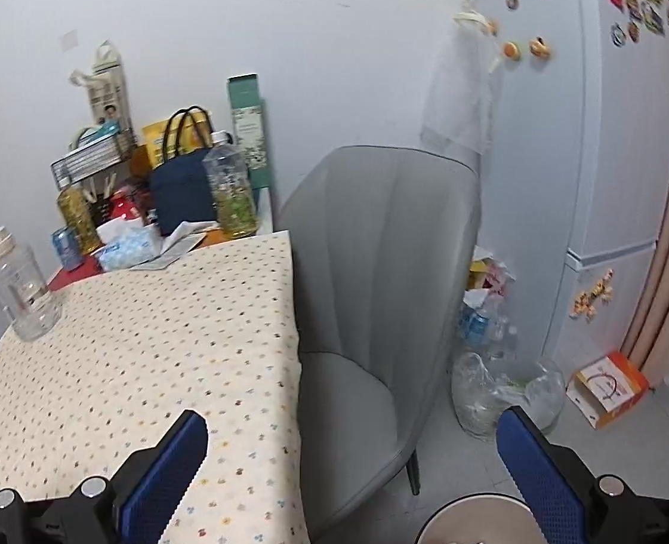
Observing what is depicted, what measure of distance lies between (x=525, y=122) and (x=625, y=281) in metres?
0.59

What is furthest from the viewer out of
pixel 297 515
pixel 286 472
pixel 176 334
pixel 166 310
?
pixel 166 310

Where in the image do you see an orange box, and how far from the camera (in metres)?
(610, 389), 0.943 metres

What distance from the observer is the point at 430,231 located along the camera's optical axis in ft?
1.84

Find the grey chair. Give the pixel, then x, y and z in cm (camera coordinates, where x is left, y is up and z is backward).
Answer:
(381, 303), at (-9.0, -5.9, -70.2)

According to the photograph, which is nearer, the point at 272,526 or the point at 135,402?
the point at 272,526

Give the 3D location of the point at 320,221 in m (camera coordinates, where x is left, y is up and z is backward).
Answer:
(0.030, 0.107, -0.767)

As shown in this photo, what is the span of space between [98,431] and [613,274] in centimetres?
124.9

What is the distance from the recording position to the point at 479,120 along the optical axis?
1087mm

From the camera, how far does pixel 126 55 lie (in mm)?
860

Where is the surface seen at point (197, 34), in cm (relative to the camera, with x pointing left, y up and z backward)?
(41.8, 72.7, -88.4)

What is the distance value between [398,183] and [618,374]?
3.557 feet

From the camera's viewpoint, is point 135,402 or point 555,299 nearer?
point 135,402

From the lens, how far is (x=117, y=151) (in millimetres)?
895

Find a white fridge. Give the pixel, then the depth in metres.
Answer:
(589, 135), 0.666 metres

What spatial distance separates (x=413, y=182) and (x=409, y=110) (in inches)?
24.94

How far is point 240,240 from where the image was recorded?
2.376 ft

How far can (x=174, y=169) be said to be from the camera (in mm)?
775

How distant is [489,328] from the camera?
3.553ft

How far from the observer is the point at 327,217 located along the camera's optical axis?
764 millimetres
